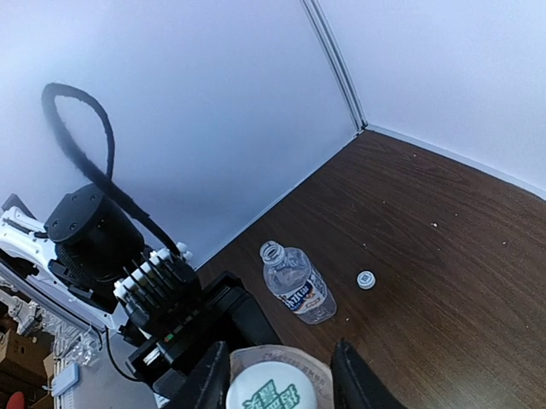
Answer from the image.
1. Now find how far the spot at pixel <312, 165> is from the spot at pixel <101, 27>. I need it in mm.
approximately 637 mm
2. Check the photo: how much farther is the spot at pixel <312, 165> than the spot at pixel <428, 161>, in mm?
approximately 215 mm
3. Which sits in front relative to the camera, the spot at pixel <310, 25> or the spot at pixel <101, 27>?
the spot at pixel <101, 27>
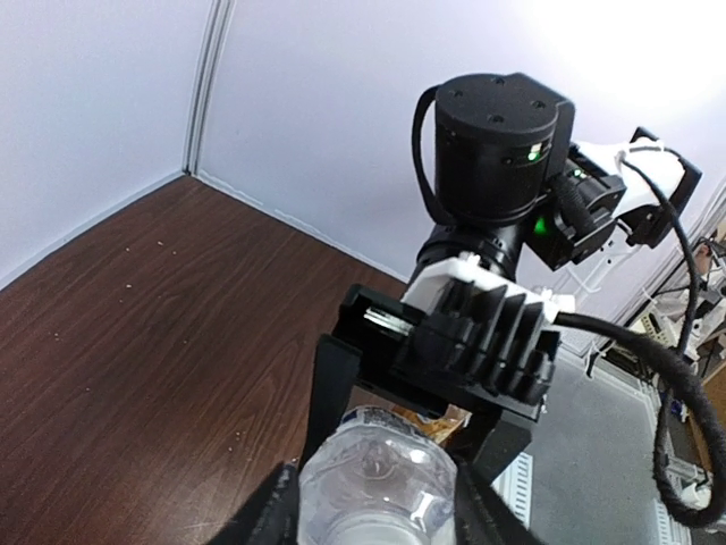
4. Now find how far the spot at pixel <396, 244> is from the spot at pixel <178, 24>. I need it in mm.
approximately 607 mm
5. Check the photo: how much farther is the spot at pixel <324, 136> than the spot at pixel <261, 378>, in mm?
approximately 213 mm
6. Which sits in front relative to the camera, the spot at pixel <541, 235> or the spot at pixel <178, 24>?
the spot at pixel <541, 235>
